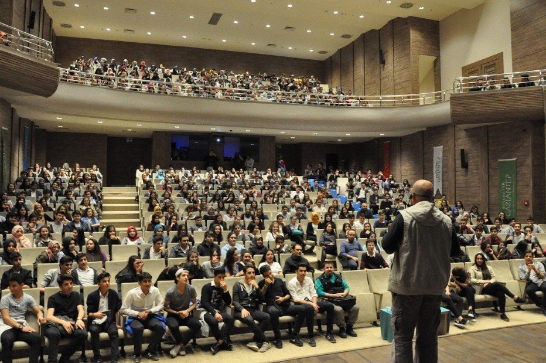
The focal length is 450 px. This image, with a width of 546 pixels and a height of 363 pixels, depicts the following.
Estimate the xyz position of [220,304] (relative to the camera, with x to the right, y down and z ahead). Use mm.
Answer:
(-585, 1365, 4977)

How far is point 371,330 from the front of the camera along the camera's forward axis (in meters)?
5.30

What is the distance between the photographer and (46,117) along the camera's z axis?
13.4 m

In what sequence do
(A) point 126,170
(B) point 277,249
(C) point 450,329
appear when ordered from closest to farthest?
1. (C) point 450,329
2. (B) point 277,249
3. (A) point 126,170

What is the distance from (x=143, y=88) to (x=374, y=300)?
10721 millimetres

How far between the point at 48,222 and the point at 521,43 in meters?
12.7

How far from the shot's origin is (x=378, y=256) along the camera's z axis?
6315mm

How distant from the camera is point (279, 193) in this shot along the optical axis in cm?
1187

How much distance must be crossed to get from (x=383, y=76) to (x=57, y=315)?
1479cm

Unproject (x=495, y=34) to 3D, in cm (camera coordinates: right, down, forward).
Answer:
(675, -447, 1352)

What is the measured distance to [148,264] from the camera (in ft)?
19.0

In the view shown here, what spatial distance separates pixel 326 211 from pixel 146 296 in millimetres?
6464

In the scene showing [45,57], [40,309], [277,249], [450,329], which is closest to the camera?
[40,309]

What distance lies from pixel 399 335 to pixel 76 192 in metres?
9.80

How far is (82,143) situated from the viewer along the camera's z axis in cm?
1692

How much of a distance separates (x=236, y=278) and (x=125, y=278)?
128 cm

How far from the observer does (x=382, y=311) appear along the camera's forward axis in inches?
191

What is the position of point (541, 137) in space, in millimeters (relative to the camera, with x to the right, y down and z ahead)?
(6977, -1144, 11589)

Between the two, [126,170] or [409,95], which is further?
[126,170]

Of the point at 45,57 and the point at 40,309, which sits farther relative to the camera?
the point at 45,57

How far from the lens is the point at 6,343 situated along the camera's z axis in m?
3.89

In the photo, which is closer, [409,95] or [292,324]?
[292,324]

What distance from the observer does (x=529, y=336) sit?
189 inches
